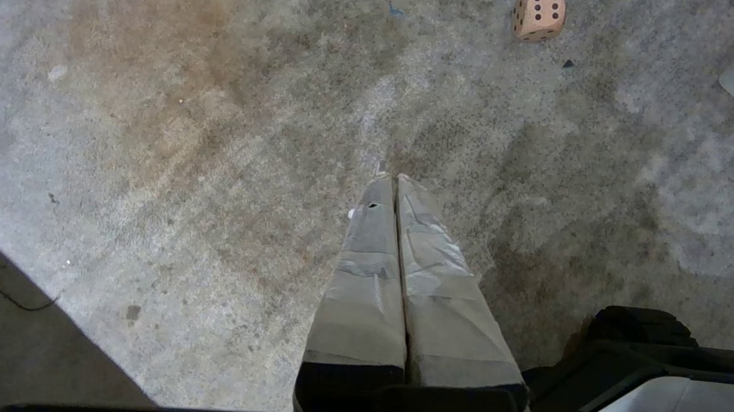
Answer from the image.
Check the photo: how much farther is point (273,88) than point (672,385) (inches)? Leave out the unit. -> 9.6
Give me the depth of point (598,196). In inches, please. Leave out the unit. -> 22.7
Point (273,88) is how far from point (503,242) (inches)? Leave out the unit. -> 15.0
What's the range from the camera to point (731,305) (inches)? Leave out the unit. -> 23.0
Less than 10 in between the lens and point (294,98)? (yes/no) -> no
